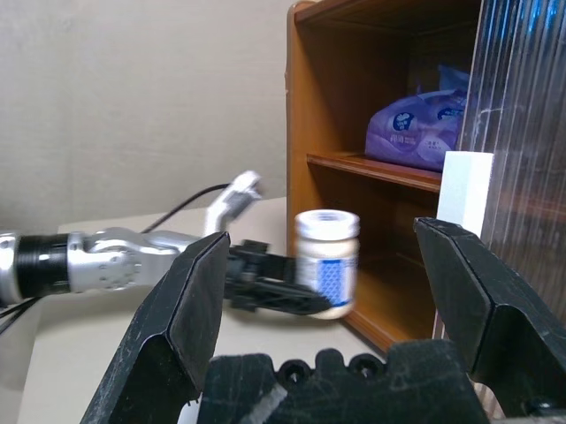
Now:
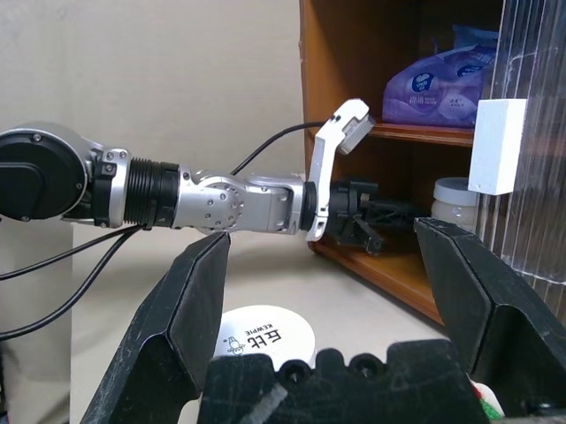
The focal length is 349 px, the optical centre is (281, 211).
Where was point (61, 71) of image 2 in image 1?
[61, 81]
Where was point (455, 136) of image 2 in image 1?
[427, 181]
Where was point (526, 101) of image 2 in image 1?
[492, 155]
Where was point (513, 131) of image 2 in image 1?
[478, 184]
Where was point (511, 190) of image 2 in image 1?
hidden
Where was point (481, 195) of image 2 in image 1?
hidden
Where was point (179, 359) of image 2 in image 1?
on the gripper
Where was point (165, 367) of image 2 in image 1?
on the gripper
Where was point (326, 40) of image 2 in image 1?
[313, 72]
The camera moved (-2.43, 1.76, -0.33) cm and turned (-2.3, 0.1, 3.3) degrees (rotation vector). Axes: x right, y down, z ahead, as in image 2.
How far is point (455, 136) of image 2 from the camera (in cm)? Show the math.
Same point in image 1: (427, 181)
Lens distortion: small
Corrected for the turn = (427, 181) rotated by (2.3, -0.1, -3.3) degrees = (425, 158)
Parallax in x = 425 − 455 = -30 px
Pixels from centre = 425 − 281 = 144 px
Depth = (focal length × move right − pixels from centre × move ahead) / parallax = (349 × (-2.43) − 144 × (-0.33)) / (-30) = (-848.07 − (-47.52)) / (-30) = -800.55 / (-30) = 26.7 cm
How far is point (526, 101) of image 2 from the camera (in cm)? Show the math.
Same point in image 1: (492, 155)
Lens distortion: small
Corrected for the turn = (492, 155) rotated by (2.3, -0.1, -3.3) degrees = (489, 128)
Parallax in x = 489 − 526 = -37 px
Pixels from centre = 489 − 281 = 208 px
Depth = (focal length × move right − pixels from centre × move ahead) / parallax = (349 × (-2.43) − 208 × (-0.33)) / (-37) = (-848.07 − (-68.64)) / (-37) = -779.43 / (-37) = 21.1 cm
